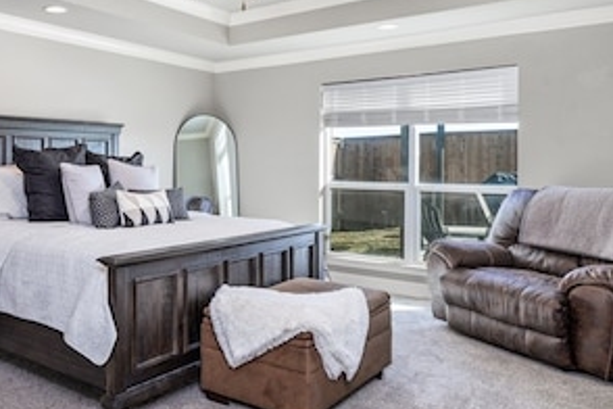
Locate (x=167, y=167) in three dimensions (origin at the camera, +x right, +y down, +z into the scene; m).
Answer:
(-1.45, -0.38, 5.96)

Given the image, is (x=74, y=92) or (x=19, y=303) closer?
(x=19, y=303)

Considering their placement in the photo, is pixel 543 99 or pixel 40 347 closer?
pixel 40 347

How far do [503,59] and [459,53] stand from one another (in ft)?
1.16

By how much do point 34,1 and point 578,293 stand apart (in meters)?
3.90

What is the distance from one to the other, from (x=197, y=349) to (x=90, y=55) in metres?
3.13

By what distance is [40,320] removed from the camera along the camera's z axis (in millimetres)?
2851

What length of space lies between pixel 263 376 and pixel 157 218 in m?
1.46

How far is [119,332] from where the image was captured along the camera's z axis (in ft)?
8.63

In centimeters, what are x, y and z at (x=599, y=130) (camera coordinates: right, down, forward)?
(208, -57, 492)

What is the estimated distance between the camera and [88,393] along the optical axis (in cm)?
297

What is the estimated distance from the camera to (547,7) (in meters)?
4.72

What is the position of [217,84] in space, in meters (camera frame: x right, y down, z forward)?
(-1.02, -1.35, 6.57)

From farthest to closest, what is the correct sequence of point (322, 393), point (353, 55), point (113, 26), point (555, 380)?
1. point (353, 55)
2. point (113, 26)
3. point (555, 380)
4. point (322, 393)

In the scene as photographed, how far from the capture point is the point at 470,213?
559 cm

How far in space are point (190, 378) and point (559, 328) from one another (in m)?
2.15

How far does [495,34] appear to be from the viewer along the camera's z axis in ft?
17.0

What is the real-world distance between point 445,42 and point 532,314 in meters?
2.50

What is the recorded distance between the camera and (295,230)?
4002 millimetres

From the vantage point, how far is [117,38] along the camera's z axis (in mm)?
5079

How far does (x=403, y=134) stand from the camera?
580 cm

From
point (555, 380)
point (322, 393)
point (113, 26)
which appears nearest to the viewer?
point (322, 393)

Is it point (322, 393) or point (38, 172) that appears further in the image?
point (38, 172)
